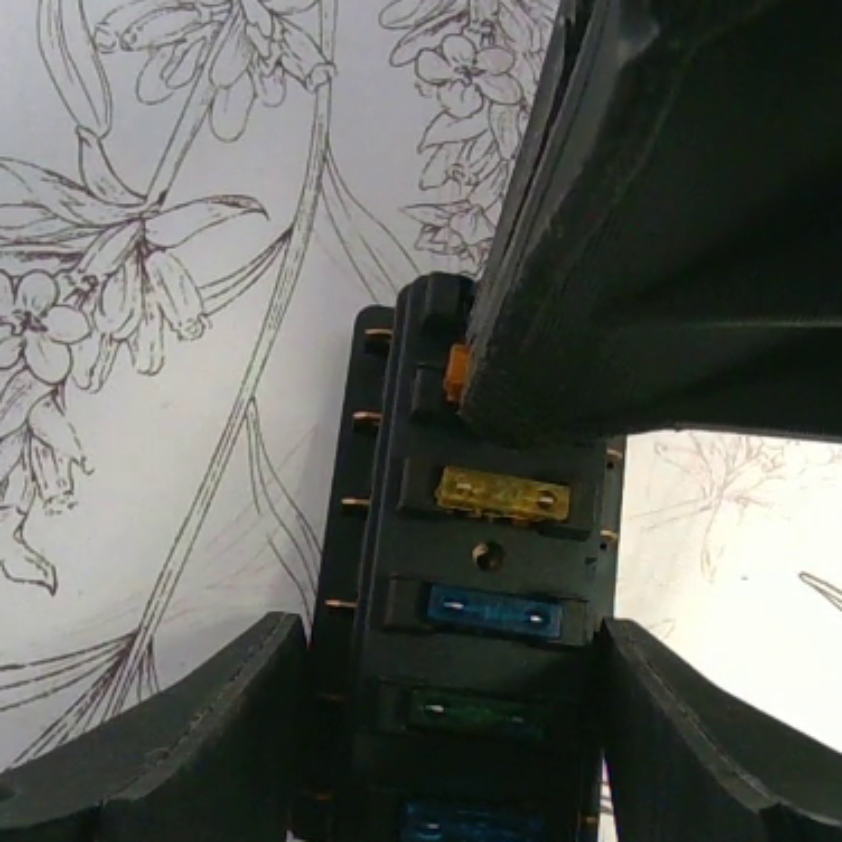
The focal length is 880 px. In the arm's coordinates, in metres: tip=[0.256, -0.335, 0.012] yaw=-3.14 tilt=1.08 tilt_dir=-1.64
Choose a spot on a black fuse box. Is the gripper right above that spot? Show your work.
Black fuse box: at (484, 661)
Spot straight below the gripper: (426, 634)
Offset right in the picture ≈ 0.007 m
Offset up in the picture ≈ -0.006 m
Picture right, in the arm's axes = (cos(yaw), sin(yaw)) = (cos(-3.14), sin(-3.14)) = (-1.000, -0.002)
Picture up, in the arm's axes = (-sin(yaw), cos(yaw)) = (0.002, -1.000)
Move = offset right × picture right + offset up × picture up = 0.007 × (-1.000, -0.002) + (-0.006) × (0.002, -1.000) = (-0.007, 0.006) m
Goal = tip + move = (0.256, -0.335) + (-0.007, 0.006) = (0.249, -0.329) m
Distance to move = √((-0.007)² + 0.006²) = 0.009 m
Lined up (within 0.02 m)? 0.009 < 0.02, so yes
